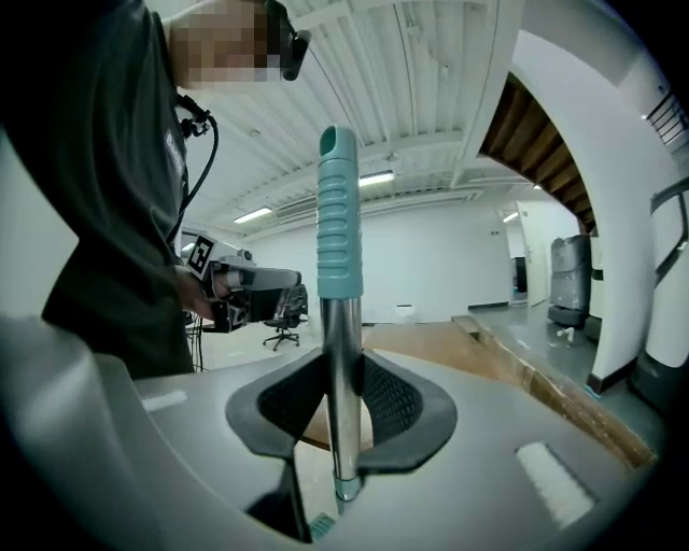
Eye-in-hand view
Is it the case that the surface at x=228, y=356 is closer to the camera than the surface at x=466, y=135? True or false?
False.

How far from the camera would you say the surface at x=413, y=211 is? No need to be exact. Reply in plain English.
Looks like 3.2 meters.

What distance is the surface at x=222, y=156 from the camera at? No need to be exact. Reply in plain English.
About 1.7 meters from the camera.

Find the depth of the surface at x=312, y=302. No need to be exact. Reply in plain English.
Close to 3.7 meters.

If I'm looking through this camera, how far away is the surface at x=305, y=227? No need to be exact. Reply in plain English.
I'd say 3.9 meters.

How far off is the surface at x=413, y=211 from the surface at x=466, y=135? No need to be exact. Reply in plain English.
They're about 1.9 meters apart.

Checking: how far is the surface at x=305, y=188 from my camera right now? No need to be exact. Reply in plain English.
Looks like 2.9 meters.

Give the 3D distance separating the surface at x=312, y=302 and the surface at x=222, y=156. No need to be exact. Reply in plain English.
About 3.3 meters apart.

